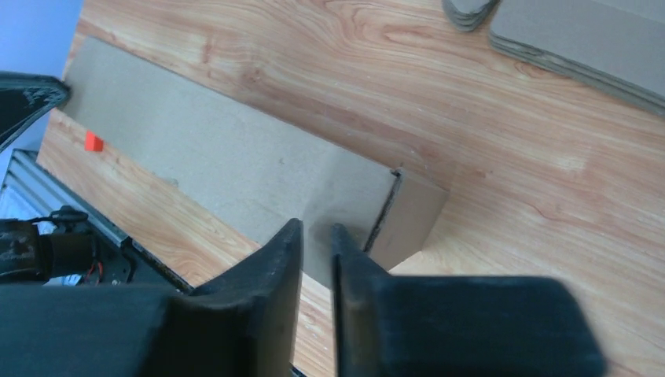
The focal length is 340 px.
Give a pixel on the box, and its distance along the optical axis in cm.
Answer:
(219, 165), 17.7 cm

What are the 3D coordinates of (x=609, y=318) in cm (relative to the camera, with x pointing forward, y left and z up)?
(25.3, -20.8, -9.7)

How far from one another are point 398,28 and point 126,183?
0.429 metres

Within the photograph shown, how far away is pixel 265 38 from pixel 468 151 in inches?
10.52

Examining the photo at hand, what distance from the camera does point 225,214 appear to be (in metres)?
0.173

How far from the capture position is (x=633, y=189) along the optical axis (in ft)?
0.823

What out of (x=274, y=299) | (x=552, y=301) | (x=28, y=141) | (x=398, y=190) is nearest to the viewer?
(x=552, y=301)

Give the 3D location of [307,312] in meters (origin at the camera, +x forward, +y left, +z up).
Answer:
(0.356, 0.026, -0.130)

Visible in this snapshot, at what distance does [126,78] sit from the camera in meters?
0.217

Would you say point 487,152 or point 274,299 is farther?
point 487,152

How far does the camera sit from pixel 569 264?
265 millimetres

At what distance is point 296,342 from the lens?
35.9 cm

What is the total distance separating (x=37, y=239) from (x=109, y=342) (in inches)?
21.26

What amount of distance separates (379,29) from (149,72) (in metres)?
0.228

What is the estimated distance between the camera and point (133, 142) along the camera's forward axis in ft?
0.687

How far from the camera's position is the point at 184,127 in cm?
19.1

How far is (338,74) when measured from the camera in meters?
0.357

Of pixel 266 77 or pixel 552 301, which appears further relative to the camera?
pixel 266 77
